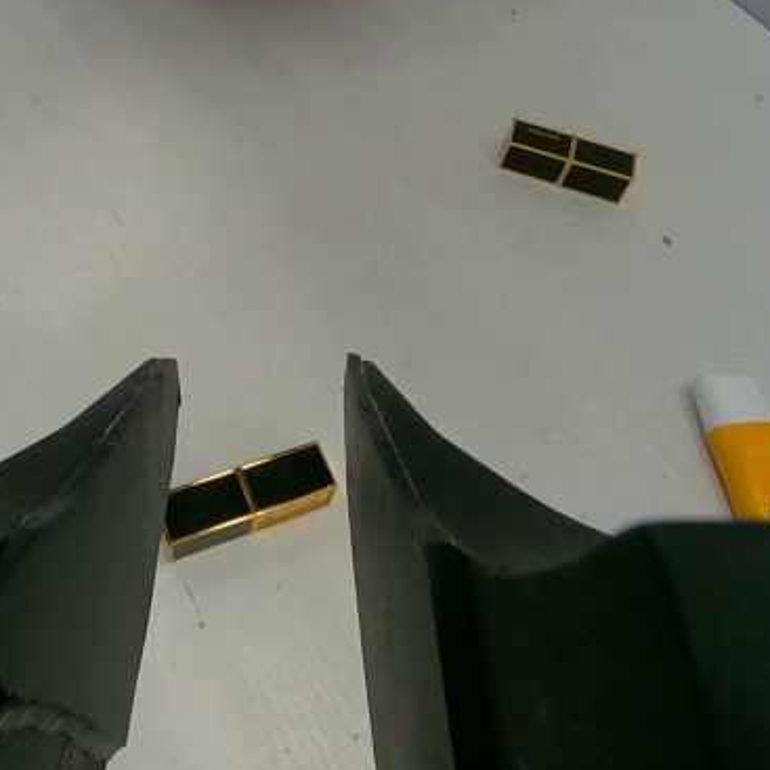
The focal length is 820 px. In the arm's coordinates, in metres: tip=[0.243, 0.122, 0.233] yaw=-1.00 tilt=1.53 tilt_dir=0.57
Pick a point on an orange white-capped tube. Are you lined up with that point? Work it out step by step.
Orange white-capped tube: at (756, 456)
Where the gripper would land if lowered straight down: (214, 660)
Error right in the picture ~ 0.240 m
Error up in the picture ~ 0.088 m
Picture right, in the arm's axes = (cos(yaw), sin(yaw)) = (cos(-1.00), sin(-1.00)) = (0.540, -0.841)
Picture up, in the arm's axes = (-sin(yaw), cos(yaw)) = (0.841, 0.540)
Move = error right * picture right + error up * picture up = 0.240 * (0.540, -0.841) + 0.088 * (0.841, 0.540) = (0.204, -0.154) m
Goal = tip + move = (0.243, 0.122) + (0.204, -0.154) = (0.447, -0.032) m
Distance to move = sqrt(0.204**2 + (-0.154)**2) = 0.256 m
Lined up (within 0.02 m)? 0.256 >= 0.02, so no
